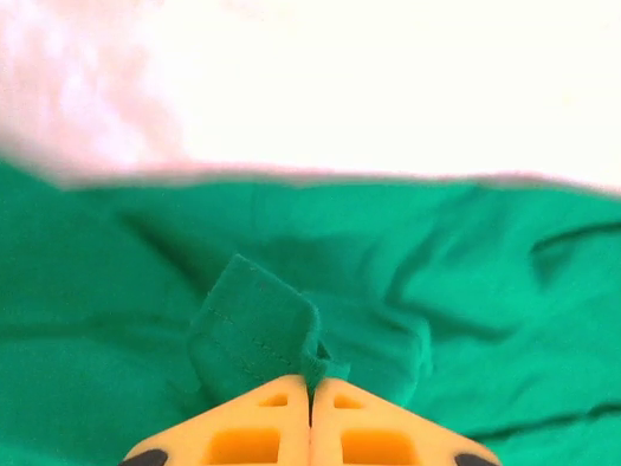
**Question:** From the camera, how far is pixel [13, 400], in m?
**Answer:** 0.193 meters

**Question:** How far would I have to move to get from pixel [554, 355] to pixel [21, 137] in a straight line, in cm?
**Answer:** 32.1 centimeters

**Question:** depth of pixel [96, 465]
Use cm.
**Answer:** 19.7 centimeters

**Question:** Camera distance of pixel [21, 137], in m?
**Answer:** 0.210 meters

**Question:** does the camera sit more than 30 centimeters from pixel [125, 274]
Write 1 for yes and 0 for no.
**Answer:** 0

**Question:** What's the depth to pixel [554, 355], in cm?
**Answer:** 29.2 centimeters

